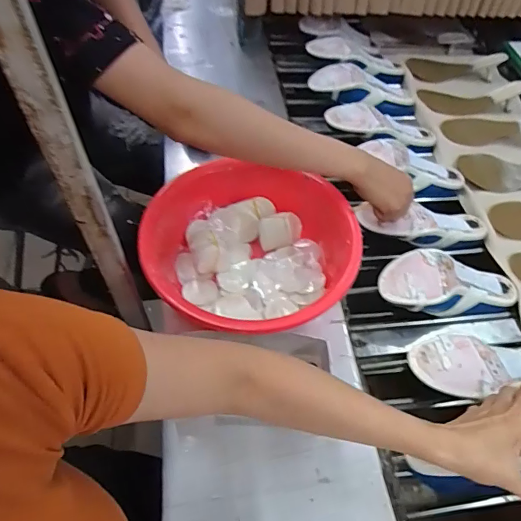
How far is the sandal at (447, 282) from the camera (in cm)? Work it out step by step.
Edges: (381, 271), (517, 301)
Physical size ~ 21.9 cm
Size in the image = sqrt((517 - 381)**2 + (301 - 271)**2) = 139 px
Focal length ~ 430 px
Depth = focal length * physical size / size in the image = 430 * 21.9 / 139 = 67.7 cm
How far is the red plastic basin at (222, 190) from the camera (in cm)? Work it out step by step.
Edges: (138, 245), (363, 245)
Physical size ~ 31.1 cm
Size in the image = 363 - 138 = 225 px
Depth = focal length * physical size / size in the image = 430 * 31.1 / 225 = 59.4 cm
